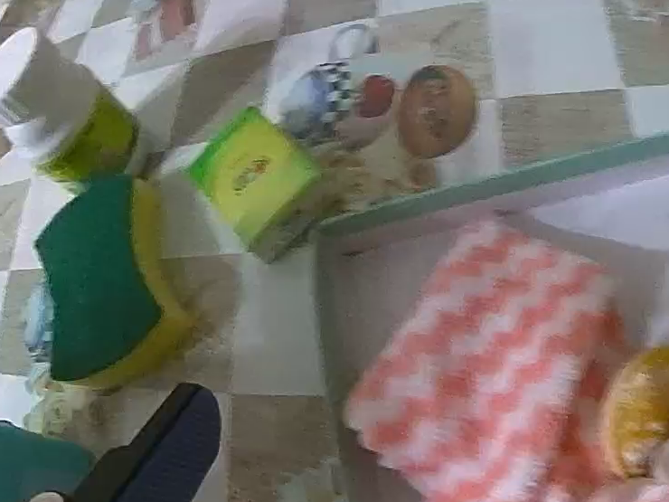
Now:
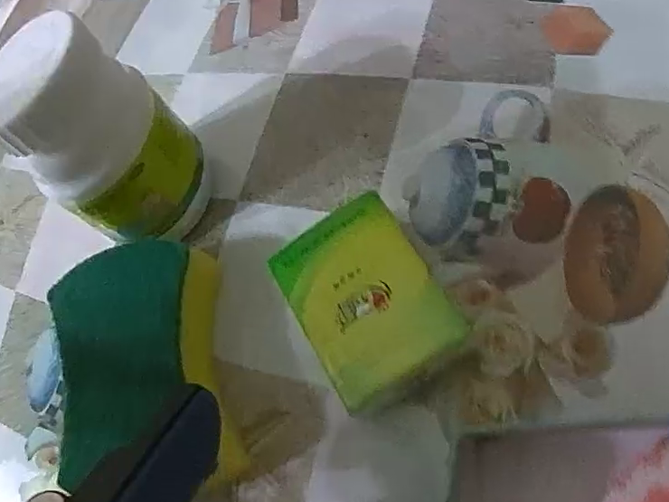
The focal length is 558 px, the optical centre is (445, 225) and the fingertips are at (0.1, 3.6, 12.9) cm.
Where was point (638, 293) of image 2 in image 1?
[455, 131]
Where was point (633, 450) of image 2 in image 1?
[455, 224]
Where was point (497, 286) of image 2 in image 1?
[349, 151]
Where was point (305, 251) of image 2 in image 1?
[210, 153]
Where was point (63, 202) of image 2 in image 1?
[39, 162]
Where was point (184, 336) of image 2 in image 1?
[136, 242]
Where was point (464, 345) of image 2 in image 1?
[325, 186]
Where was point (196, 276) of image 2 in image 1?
[140, 199]
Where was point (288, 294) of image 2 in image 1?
[202, 185]
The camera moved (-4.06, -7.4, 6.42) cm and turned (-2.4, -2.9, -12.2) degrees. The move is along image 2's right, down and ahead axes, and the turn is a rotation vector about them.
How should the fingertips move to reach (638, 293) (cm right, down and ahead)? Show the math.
In image 1: (455, 131)
Lens distortion: small
With the camera's turn undone = (455, 131) rotated by (2.4, 2.9, 12.2) degrees = (506, 114)
Disparity in y = 114 - 293 = -179 px
Pixels from centre = 114 - 225 = -111 px
Depth = (focal length * move down - pixels from centre * move ahead) / disparity = (558 * (-7.4) - (-111) * 6.42) / (-179) = (-4129.2 - (-712.62)) / (-179) = -3416.58 / (-179) = 19.1 cm
Right of the camera ≈ 7.0 cm
Down from the camera ≈ 2.5 cm
From the fingertips = (right, down, depth) - fingertips = (7.0, 2.5, 19.1) - (0.1, 3.6, 12.9) = (6.9, -1.1, 6.2) cm
If I closed now, would that point be between the fingertips? no
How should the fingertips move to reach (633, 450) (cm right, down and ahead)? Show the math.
In image 1: (455, 224)
Lens distortion: too large to triangulate
Estimated depth ≈ 15.6 cm
Right of the camera ≈ 5.8 cm
Down from the camera ≈ 7.0 cm
From the fingertips = (right, down, depth) - fingertips = (5.8, 7.0, 15.6) - (0.1, 3.6, 12.9) = (5.7, 3.4, 2.7) cm
If I closed now, would that point be between the fingertips? no
